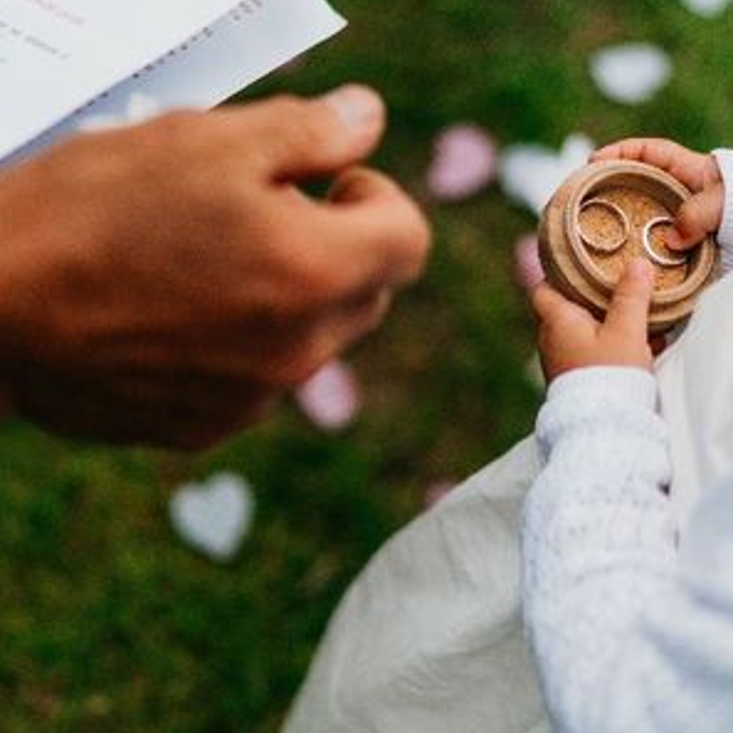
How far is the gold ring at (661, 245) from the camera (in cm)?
114.5
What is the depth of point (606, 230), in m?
1.137
